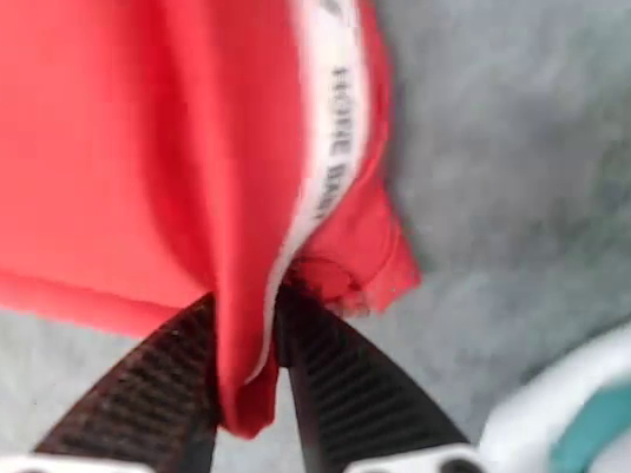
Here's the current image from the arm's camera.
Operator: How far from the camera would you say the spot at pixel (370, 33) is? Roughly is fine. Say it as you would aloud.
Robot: Nine centimetres.
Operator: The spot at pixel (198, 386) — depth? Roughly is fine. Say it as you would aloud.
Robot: Ten centimetres.
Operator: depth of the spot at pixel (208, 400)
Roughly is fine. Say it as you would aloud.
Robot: Ten centimetres.
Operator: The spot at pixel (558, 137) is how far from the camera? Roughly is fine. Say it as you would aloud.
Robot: Ten centimetres.
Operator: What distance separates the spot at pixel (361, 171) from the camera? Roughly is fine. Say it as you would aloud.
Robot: Eleven centimetres.
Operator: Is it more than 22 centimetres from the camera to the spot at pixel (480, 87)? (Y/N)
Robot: N.
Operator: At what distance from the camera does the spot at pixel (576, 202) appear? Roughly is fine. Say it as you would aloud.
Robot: Eleven centimetres.
